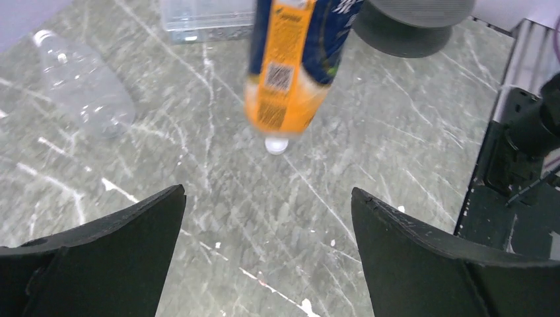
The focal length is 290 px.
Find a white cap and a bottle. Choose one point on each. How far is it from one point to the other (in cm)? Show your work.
White cap: at (279, 145), depth: about 39.1 cm
Bottle: at (84, 89), depth: about 39.5 cm
Difference across the image: about 28.3 cm
Depth difference = 39.5 - 39.1 = 0.4 cm
Total distance = sqrt(difference across the image^2 + depth difference^2) = sqrt(28.3^2 + 0.4^2) = 28.3 cm
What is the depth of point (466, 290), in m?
0.058
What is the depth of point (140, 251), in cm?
10.3
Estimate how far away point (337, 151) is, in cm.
41.0
